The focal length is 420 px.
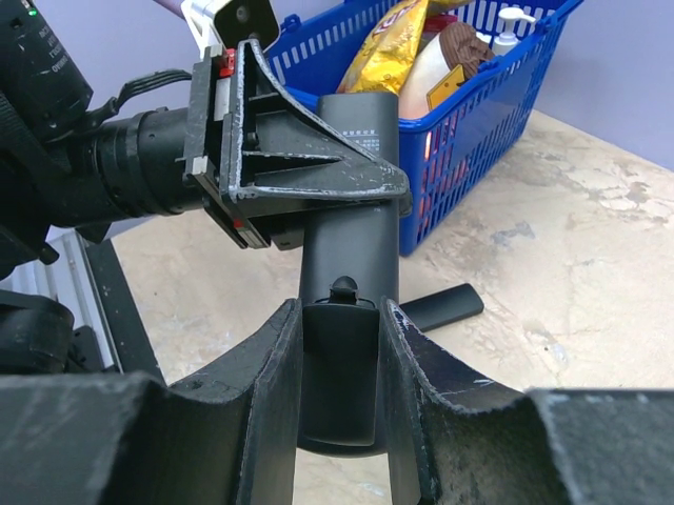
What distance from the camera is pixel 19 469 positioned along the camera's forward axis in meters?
0.030

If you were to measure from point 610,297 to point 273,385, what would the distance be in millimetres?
478

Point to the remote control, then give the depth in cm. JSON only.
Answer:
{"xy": [348, 253], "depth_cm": 19.0}

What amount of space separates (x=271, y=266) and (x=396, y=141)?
1.105ft

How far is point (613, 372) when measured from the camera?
1.280ft

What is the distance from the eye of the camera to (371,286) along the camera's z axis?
183 mm

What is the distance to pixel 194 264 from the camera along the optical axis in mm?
541

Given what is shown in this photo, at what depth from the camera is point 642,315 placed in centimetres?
42.8

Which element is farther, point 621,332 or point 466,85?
point 621,332

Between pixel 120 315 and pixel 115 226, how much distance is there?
0.179 m

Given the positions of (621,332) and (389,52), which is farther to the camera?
(389,52)

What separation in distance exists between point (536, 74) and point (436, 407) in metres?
0.586

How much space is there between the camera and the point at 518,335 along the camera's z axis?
42.7 centimetres

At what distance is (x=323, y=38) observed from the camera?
0.578 meters

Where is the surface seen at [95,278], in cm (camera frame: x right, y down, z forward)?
(-33.3, 2.6, 54.7)

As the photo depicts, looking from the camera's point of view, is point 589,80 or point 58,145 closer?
point 58,145

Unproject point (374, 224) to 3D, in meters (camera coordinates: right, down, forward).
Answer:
(0.014, -0.016, 0.195)

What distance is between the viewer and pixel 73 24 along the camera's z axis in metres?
0.457
